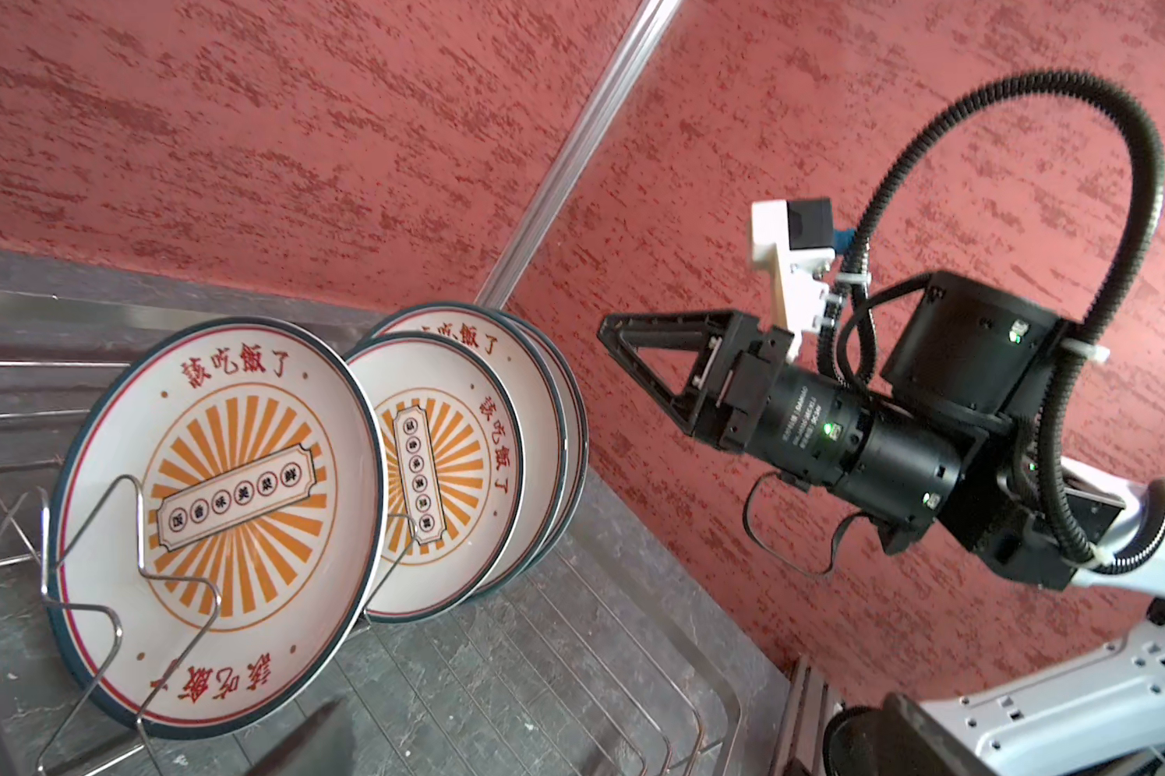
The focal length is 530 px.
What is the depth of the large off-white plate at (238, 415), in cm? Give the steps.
Actual size ~ 17.8 cm
Edges: (158, 346), (283, 703)
Size in the image = sqrt((283 - 158)**2 + (703 - 346)**2) = 378 px
Distance = focal length * actual size / size in the image = 530 * 17.8 / 378 = 25.0 cm
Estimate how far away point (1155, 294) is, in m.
0.572
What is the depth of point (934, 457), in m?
0.266
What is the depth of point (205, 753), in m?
0.261
